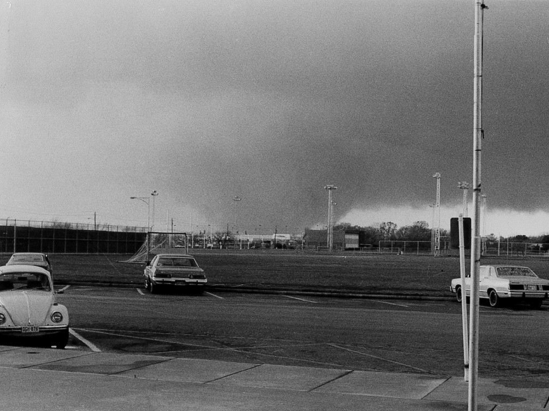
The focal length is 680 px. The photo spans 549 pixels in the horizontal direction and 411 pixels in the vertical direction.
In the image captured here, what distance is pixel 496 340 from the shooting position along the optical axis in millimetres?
14493

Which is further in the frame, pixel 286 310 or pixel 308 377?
pixel 286 310

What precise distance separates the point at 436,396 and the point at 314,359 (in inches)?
137

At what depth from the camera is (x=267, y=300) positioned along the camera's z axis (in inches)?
977

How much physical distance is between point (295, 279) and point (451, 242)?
96.1 feet

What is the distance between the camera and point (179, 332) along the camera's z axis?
15.4m

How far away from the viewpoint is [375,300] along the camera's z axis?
84.6 feet

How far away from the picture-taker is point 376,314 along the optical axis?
19.7 meters

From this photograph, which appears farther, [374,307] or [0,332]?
[374,307]

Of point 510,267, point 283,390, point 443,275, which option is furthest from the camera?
point 443,275

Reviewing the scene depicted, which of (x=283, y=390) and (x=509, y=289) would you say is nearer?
(x=283, y=390)

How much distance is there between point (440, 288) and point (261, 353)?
22.7 m

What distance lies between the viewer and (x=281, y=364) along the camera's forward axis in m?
11.7

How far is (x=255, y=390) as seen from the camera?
9228 mm

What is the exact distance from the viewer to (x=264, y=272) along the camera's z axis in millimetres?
46035

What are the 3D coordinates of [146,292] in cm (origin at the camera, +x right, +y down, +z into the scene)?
(-527, 358, 2789)

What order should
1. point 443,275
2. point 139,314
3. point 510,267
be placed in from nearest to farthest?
1. point 139,314
2. point 510,267
3. point 443,275

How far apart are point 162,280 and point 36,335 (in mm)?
13586

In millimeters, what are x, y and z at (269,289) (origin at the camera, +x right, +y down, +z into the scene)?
(-226, 3625, 29345)

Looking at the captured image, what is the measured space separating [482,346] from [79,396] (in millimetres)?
8443

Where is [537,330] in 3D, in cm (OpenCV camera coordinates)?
(636, 304, 1639)

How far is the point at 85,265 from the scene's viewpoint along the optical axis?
50.1m

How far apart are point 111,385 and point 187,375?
1.31 meters
